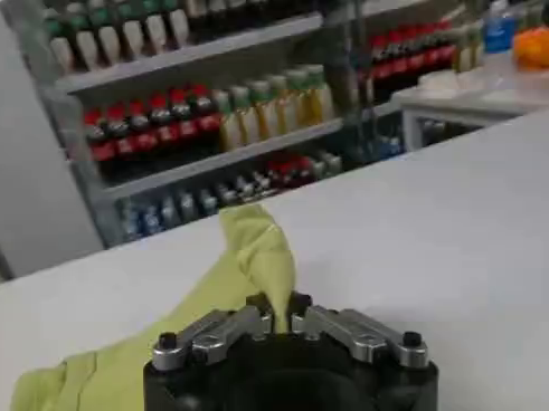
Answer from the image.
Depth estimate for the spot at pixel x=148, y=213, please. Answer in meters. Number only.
1.351
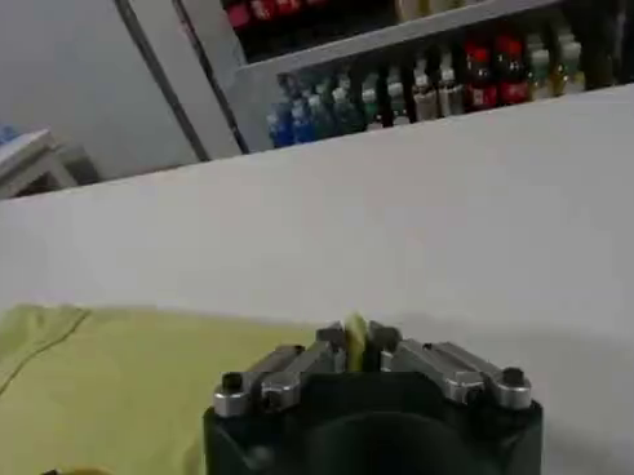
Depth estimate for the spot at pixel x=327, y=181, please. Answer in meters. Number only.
0.397
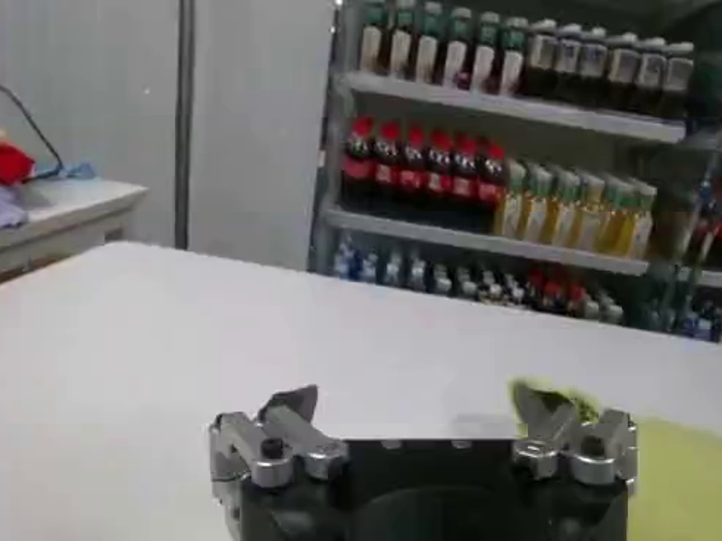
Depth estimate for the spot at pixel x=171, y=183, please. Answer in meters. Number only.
1.963
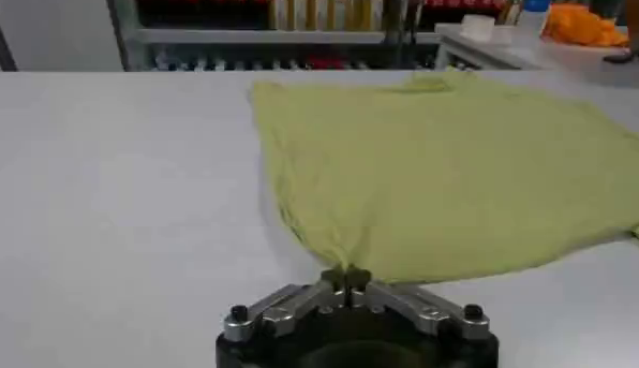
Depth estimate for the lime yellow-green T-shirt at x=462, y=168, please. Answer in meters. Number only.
0.383
